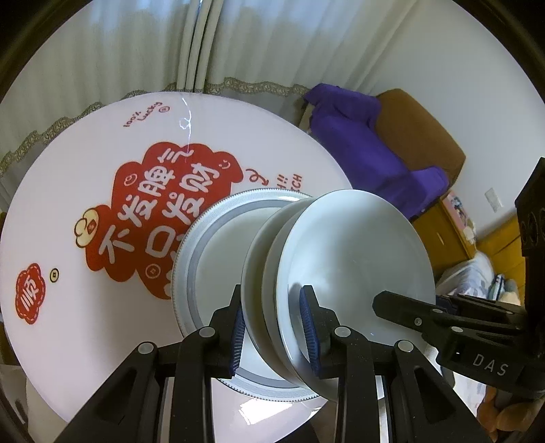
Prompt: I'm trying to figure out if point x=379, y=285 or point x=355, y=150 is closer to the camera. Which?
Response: point x=379, y=285

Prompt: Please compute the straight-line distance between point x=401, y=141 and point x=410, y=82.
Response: 48.3 cm

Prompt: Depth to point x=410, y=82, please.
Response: 94.7 cm

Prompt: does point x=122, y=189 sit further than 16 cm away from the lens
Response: yes

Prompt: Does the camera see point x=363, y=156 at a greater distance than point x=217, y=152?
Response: yes

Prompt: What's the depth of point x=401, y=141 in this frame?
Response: 114.1 cm

